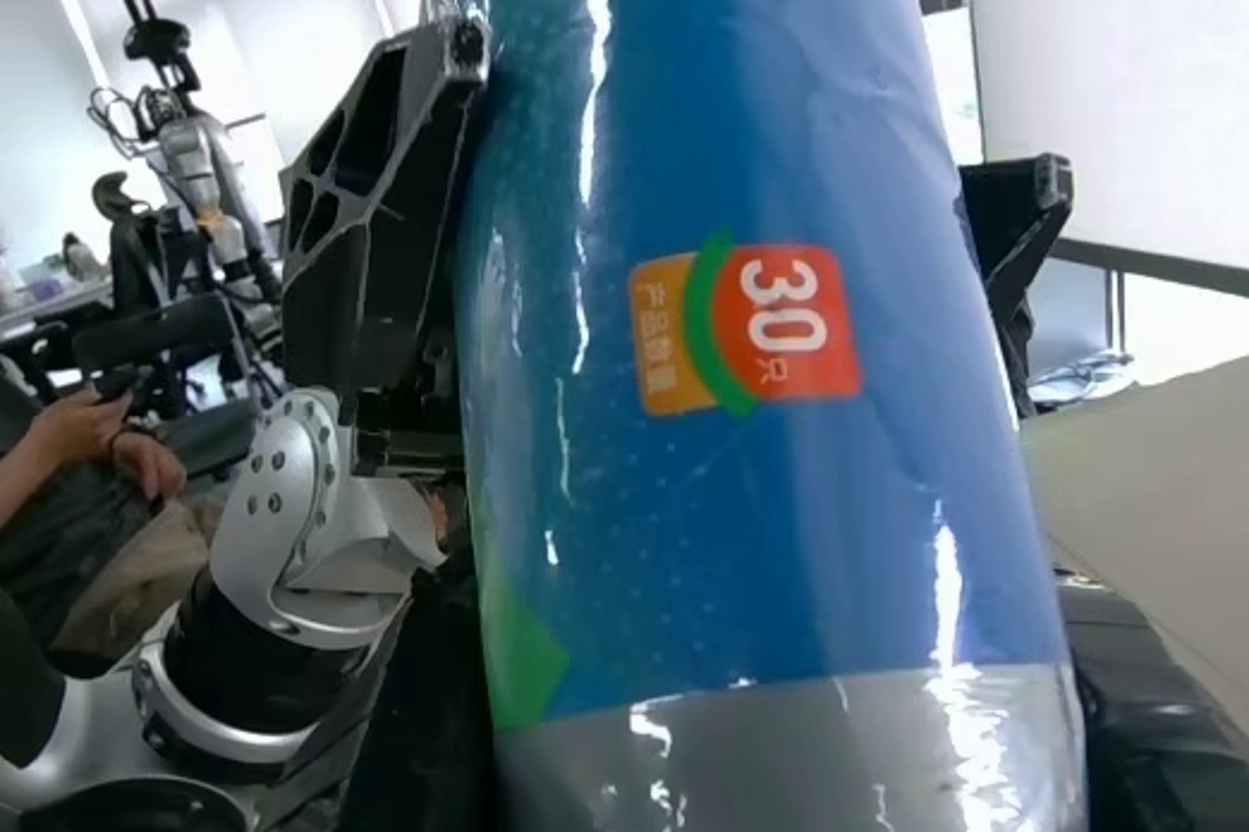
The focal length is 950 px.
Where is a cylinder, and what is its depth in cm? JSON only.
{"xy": [786, 718], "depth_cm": 5.7}
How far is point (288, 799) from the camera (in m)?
0.063
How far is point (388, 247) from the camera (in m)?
0.089
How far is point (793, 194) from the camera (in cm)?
6.6
